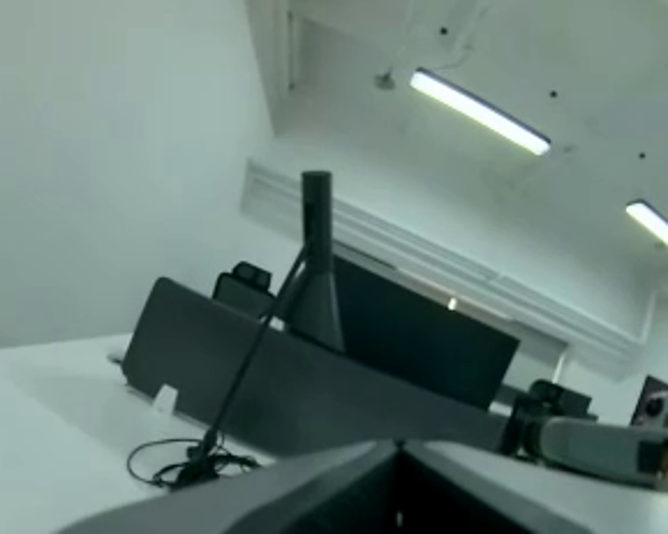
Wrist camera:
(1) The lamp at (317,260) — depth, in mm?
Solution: It's roughly 532mm from the lens.
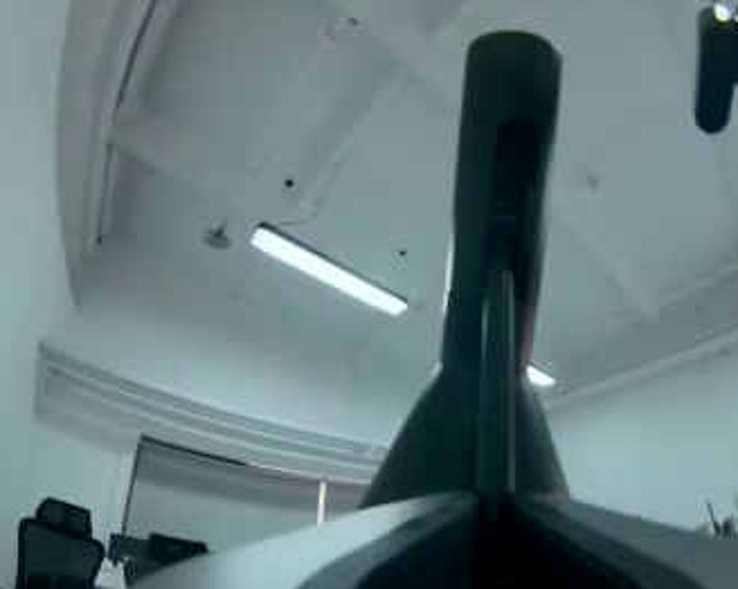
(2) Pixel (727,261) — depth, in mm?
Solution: It's roughly 2219mm from the lens.
